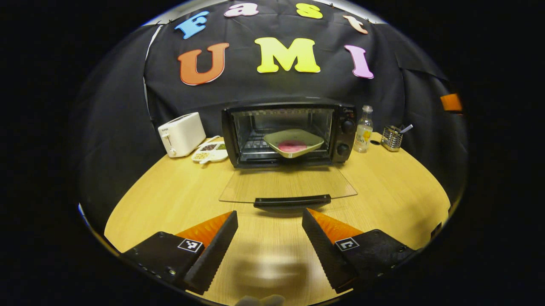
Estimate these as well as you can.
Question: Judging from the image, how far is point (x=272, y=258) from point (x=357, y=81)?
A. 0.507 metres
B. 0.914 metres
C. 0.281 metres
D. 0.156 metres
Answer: B. 0.914 metres

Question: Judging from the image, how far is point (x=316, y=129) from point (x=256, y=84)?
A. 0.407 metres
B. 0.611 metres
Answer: A. 0.407 metres

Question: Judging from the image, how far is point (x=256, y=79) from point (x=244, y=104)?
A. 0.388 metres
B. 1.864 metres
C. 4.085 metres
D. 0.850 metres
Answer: A. 0.388 metres

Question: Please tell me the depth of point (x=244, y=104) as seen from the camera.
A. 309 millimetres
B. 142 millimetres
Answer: A. 309 millimetres

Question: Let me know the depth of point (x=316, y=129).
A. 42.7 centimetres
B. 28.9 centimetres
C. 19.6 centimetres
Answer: A. 42.7 centimetres

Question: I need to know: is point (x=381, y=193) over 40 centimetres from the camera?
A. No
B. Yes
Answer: A. No

